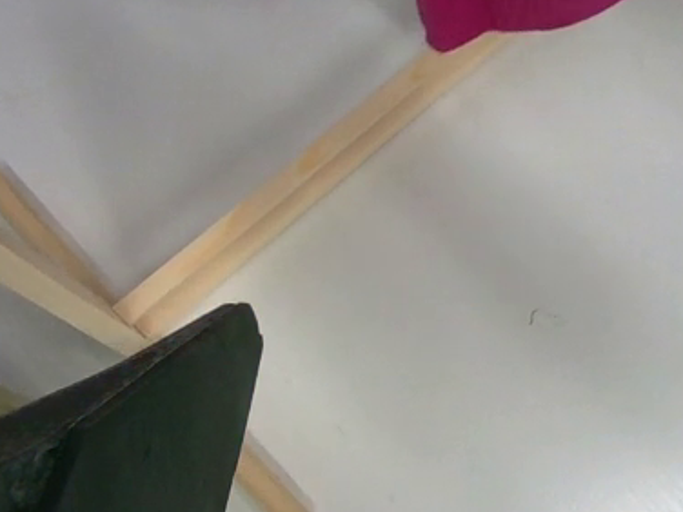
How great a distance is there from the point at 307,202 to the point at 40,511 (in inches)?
15.59

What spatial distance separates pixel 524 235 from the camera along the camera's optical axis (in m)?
0.457

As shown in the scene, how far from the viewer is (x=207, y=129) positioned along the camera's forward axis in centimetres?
49.8

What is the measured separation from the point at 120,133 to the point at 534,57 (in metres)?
0.262

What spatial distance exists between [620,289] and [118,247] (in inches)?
11.39

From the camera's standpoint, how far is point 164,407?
113 millimetres

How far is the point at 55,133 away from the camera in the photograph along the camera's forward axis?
1.665 feet

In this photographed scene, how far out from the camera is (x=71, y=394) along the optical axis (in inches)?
4.29

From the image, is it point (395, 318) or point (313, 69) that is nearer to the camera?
point (395, 318)

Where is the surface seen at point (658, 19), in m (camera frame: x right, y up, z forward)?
(0.213, 0.161, 0.496)

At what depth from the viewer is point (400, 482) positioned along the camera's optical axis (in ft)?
1.379

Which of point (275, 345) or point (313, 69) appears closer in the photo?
point (275, 345)

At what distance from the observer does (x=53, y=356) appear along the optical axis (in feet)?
1.514

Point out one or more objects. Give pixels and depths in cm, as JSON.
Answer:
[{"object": "white table", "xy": [475, 325], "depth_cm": 44.3}]

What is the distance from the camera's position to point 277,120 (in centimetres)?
49.5

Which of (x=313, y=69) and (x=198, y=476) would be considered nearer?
(x=198, y=476)

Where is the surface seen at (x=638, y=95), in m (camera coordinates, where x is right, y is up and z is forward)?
(0.191, 0.104, 0.479)

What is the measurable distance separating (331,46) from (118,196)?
0.158m
